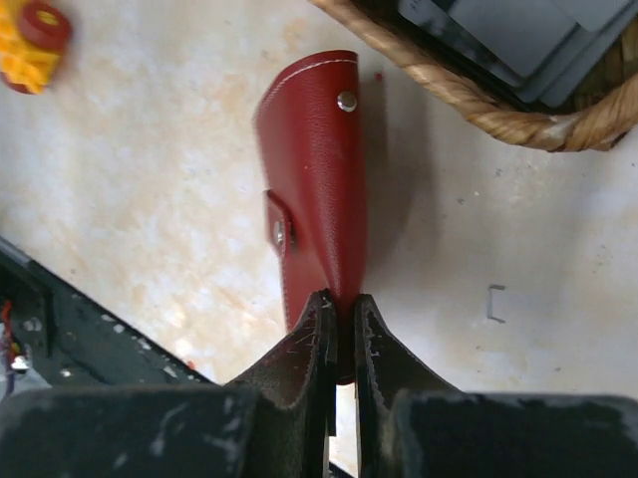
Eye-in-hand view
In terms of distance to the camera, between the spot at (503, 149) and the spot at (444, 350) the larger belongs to the spot at (444, 350).
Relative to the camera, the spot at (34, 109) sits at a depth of 35.1cm.
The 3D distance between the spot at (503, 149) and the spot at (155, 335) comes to 26.4cm.
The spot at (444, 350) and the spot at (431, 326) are 1.1cm apart.
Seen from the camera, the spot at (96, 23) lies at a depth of 28.0cm.
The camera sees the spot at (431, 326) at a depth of 17.9cm.
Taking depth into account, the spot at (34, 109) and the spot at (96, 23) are 11.3cm apart.
